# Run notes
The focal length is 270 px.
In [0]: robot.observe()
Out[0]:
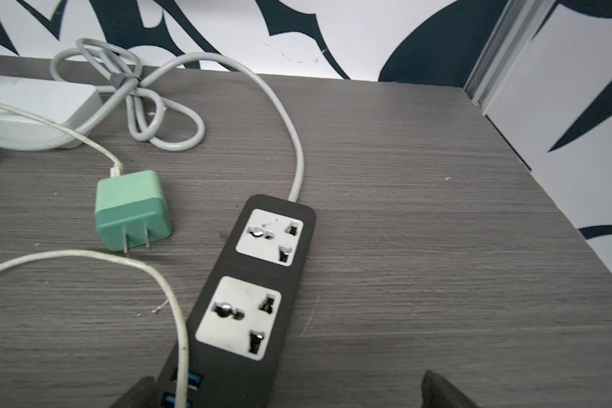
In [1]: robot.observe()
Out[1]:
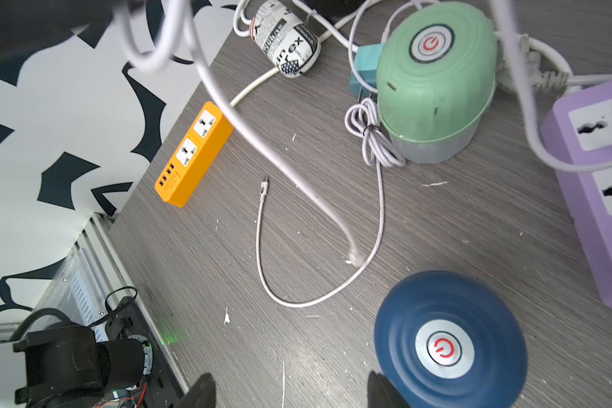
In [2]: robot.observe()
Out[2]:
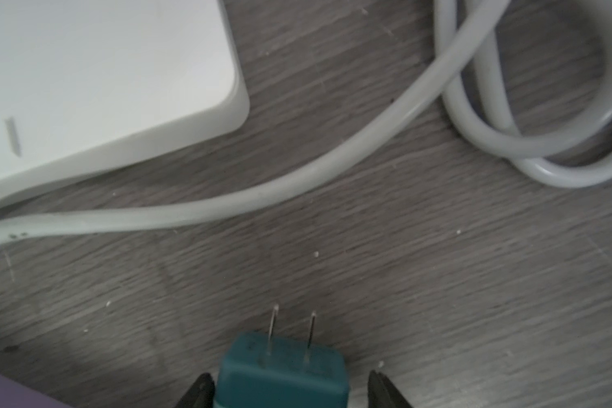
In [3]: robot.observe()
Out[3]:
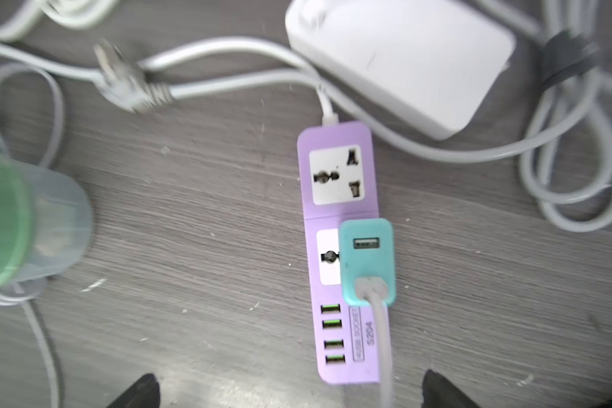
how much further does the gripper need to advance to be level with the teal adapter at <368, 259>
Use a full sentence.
Measured along the approach axis, the fingertips are short of the teal adapter at <368, 259> by 57 mm.
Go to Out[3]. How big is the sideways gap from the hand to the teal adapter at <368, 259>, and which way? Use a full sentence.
The horizontal offset in the image from the tool tip to the teal adapter at <368, 259> is 36 mm to the right.
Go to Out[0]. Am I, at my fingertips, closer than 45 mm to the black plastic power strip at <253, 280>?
No.
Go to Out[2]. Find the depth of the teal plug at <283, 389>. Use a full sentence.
From where the picture was taken, the teal plug at <283, 389> is about 78 mm away.
